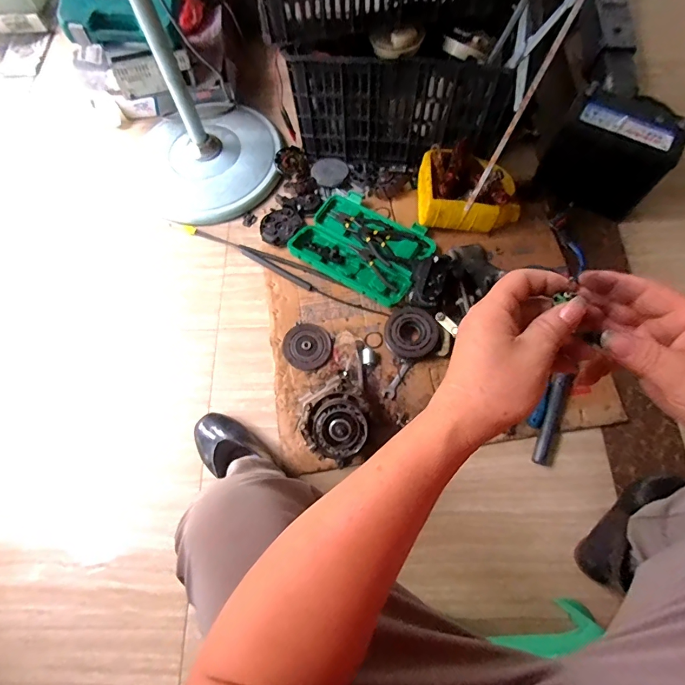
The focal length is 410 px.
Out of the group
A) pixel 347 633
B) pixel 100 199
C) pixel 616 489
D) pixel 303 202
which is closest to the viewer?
pixel 347 633

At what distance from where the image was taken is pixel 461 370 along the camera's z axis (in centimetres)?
26.9

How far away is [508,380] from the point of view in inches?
10.03

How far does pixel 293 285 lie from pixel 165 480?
506 mm

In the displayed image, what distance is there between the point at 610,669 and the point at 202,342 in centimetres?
87.5

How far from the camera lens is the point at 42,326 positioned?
102.8 cm

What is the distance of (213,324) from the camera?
3.101ft

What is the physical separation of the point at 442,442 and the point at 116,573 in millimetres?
816

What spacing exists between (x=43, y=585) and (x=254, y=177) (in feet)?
3.261

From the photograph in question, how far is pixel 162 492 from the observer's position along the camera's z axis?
85.7 cm

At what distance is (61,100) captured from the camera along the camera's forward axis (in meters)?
1.277

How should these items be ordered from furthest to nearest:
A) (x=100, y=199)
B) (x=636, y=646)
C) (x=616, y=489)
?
1. (x=100, y=199)
2. (x=616, y=489)
3. (x=636, y=646)

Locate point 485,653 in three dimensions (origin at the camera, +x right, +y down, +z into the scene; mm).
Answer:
(133, 289, 380)

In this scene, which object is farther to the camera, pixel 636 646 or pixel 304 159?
pixel 304 159

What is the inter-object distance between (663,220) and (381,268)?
0.730 metres

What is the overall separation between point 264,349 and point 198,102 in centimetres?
74.8

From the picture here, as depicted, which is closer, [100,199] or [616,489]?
[616,489]

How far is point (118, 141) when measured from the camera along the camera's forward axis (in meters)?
1.190

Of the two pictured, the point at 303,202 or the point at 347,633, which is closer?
the point at 347,633

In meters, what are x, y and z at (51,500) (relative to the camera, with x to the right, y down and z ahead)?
(-0.625, 0.339, 0.873)

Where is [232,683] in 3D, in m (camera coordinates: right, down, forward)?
(-0.063, 0.195, 0.234)

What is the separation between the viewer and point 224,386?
88.1 cm

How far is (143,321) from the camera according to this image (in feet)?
3.370
